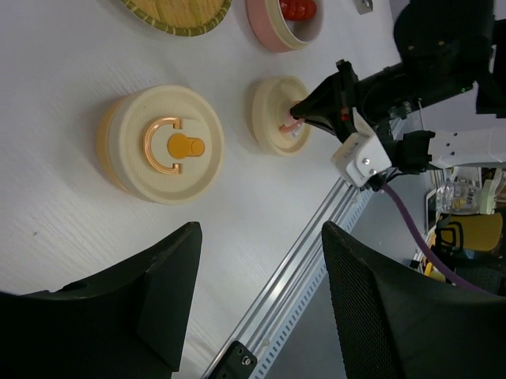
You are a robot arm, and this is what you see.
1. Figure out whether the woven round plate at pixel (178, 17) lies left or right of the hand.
left
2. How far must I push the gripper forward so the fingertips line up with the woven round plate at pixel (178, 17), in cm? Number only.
28.0
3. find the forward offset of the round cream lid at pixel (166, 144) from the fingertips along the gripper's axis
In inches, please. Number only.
5.4
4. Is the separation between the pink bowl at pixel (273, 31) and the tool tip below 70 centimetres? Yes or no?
yes
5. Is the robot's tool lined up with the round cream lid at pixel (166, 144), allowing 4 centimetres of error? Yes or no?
no
